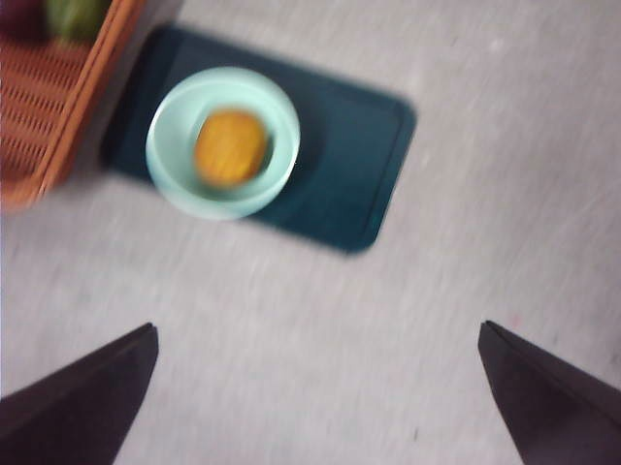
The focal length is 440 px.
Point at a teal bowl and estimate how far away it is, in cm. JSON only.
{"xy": [212, 89], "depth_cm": 37.0}
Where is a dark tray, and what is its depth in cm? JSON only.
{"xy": [333, 201], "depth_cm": 40.4}
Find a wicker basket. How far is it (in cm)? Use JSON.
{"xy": [52, 84], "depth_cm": 41.4}
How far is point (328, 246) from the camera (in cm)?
39.7
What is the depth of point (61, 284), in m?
0.394
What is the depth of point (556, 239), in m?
0.402
